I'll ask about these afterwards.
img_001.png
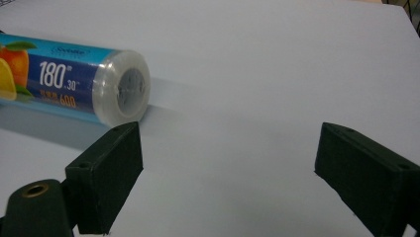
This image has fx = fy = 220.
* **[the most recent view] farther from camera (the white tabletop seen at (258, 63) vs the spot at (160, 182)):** white tabletop seen at (258, 63)
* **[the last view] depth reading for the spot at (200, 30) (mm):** 281
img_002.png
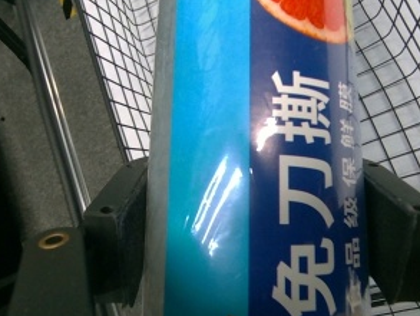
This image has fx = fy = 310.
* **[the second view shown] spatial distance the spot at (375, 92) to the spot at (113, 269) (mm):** 171
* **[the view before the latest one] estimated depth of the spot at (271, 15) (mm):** 308
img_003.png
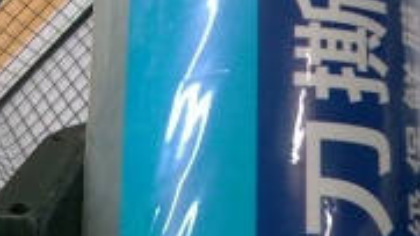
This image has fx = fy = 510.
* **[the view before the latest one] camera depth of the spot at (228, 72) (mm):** 66
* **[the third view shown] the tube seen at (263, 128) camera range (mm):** 63
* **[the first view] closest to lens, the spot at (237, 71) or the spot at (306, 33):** spot at (237, 71)
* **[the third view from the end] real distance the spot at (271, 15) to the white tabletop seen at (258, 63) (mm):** 123
